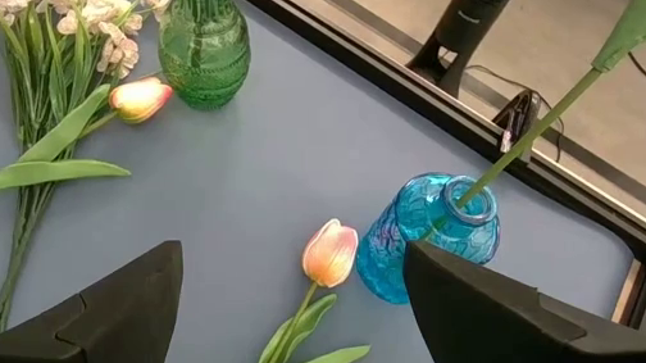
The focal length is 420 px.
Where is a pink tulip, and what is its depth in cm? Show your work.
Position in the image: (328, 253)
Opposite edges: (316, 282), (344, 226)
Size in pixels = √((344 - 316)² + (282 - 226)²) = 63 px
Physical size ≈ 4.3 cm
Depth = focal length × physical size / size in pixels = 420 × 4.3 / 63 = 28.7 cm
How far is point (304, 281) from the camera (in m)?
0.299
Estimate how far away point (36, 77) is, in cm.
33.9
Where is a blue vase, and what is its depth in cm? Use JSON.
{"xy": [417, 212], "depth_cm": 23.7}
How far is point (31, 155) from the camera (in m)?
0.299
